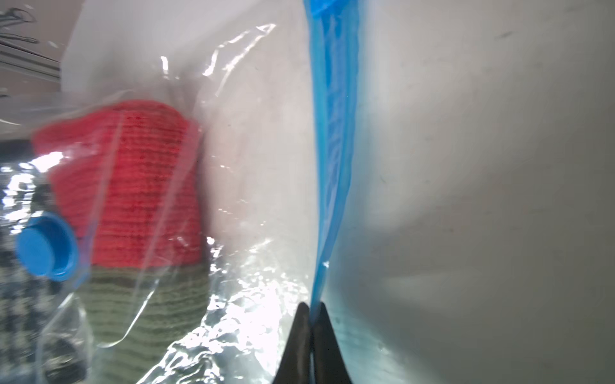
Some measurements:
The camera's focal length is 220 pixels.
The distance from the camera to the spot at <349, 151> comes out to 3.9 in.
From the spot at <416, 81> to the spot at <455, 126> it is 0.9 in.
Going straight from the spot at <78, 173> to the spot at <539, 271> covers 9.1 in.
